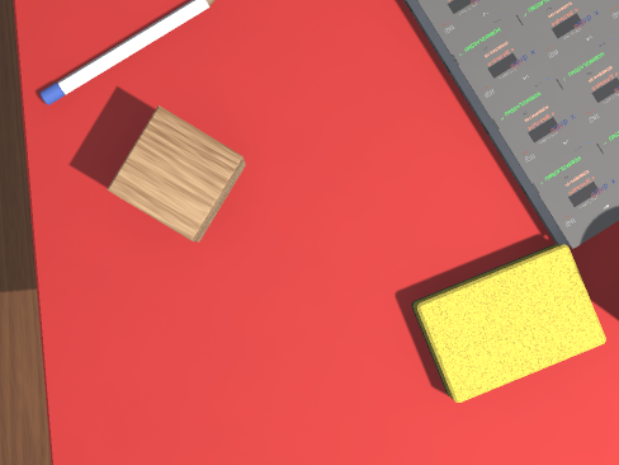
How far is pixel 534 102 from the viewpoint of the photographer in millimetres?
588

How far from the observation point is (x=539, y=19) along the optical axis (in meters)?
0.589

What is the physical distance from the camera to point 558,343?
23.14 inches

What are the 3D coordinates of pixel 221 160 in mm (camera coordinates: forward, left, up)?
(542, 56, 45)

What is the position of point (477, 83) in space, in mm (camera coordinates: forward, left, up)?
(586, -114, 101)

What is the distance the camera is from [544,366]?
1.928 feet

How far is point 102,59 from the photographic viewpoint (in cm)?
59.3

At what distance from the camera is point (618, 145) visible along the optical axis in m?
0.590

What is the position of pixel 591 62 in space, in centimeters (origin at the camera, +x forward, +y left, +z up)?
(59.0, -19.1, 11.5)

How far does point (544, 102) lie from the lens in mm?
588

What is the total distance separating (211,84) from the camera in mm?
606

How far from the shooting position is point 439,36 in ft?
1.923
